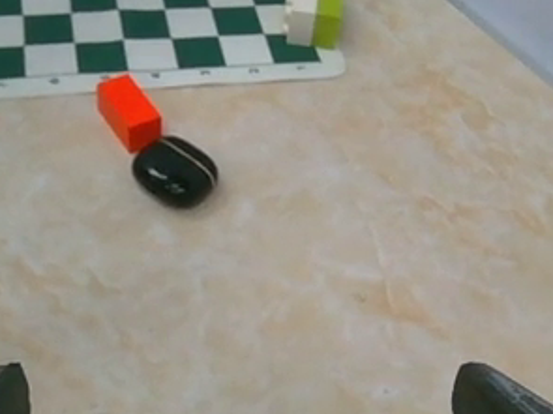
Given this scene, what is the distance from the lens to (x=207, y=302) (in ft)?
1.60

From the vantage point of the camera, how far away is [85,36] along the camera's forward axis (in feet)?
2.08

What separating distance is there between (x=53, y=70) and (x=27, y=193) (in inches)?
4.77

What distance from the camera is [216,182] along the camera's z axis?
21.68 inches

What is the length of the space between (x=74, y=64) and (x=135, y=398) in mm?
282

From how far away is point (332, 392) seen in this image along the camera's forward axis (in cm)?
45.7

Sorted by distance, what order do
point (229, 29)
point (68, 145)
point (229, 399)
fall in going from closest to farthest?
point (229, 399), point (68, 145), point (229, 29)

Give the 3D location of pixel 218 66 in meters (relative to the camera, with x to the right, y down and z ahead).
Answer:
(-0.045, -0.106, 0.628)

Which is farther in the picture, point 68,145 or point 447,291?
point 68,145

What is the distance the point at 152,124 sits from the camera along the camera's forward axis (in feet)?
1.80

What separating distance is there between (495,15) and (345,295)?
34.9cm

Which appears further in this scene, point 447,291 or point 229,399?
point 447,291

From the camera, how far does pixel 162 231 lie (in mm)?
518

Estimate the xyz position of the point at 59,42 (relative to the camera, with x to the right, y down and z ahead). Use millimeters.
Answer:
(-166, -125, 627)

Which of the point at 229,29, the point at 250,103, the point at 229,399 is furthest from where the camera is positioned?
the point at 229,29

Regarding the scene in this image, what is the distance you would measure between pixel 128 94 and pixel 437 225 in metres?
0.23

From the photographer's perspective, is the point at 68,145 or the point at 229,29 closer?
the point at 68,145

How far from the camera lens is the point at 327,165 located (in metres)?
0.57

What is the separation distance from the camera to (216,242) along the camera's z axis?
0.52 metres

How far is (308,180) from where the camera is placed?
0.56 m

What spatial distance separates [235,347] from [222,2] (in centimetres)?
32.8

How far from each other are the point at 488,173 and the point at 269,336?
0.22 m

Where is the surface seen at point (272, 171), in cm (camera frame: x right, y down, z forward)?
(-0.3, -2.4, 56.4)
